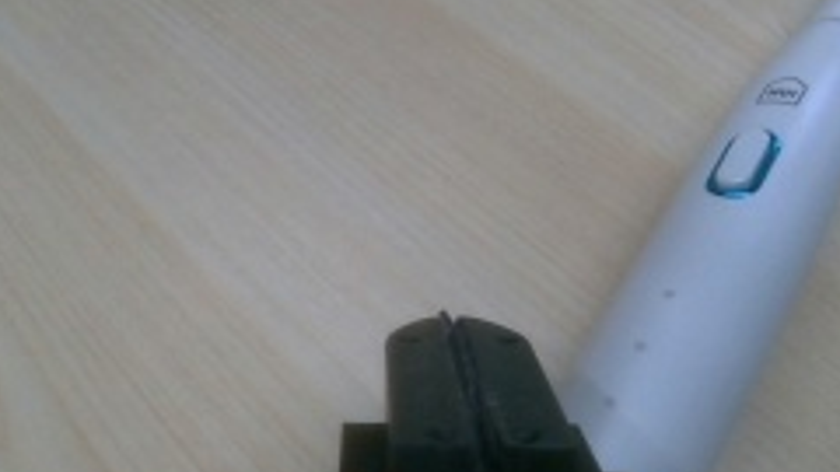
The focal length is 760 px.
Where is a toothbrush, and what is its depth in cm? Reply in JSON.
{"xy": [663, 379], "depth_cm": 9.9}
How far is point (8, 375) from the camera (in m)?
0.141
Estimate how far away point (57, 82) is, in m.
0.171
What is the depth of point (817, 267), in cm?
14.2
